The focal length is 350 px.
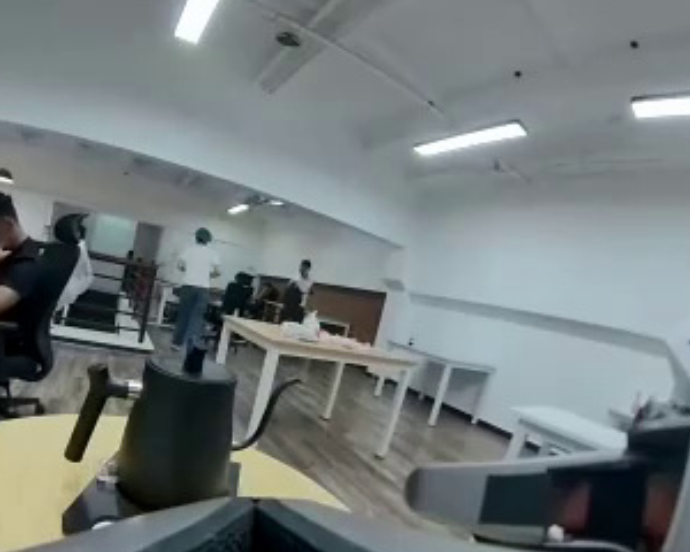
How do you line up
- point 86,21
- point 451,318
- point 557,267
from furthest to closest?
point 451,318, point 557,267, point 86,21

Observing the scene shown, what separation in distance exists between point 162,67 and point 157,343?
3.322m

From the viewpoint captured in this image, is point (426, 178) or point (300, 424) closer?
point (300, 424)

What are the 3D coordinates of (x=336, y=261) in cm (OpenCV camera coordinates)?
(-14.3, -28.7, 670.1)

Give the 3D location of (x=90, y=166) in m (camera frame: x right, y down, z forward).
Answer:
(-3.771, -1.842, 4.341)

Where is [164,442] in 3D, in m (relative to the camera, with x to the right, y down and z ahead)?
(-0.171, 0.164, 0.281)

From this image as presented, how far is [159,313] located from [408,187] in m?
4.312

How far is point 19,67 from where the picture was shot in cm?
233.9

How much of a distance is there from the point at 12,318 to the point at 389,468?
2502mm

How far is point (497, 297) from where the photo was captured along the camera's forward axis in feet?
14.682

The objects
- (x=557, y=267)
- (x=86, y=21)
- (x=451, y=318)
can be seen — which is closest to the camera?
(x=86, y=21)

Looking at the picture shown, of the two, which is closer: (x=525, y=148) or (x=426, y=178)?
(x=525, y=148)

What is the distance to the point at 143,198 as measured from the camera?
189.71 inches

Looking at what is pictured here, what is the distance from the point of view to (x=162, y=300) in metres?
4.788

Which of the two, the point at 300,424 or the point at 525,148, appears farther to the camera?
the point at 525,148

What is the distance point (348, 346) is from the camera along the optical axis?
2339mm

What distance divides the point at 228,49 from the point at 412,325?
4.439 meters

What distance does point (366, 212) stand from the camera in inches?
200.03

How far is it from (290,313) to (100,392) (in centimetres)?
531.9

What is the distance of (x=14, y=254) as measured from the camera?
105.4 cm

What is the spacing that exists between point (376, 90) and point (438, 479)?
14.238ft

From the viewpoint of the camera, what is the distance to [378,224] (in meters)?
5.214

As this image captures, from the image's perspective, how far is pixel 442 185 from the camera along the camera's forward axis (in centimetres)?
541.8
